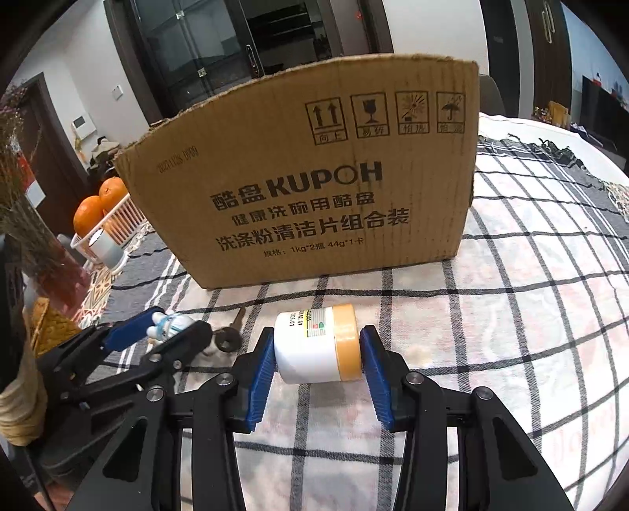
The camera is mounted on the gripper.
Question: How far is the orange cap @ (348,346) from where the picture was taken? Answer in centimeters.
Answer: 10

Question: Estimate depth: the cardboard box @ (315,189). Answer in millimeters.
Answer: 130

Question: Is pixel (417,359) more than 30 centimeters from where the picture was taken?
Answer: no

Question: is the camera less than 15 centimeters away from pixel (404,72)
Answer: yes

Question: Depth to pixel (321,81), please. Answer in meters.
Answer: 0.08

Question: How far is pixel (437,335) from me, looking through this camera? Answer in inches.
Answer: 6

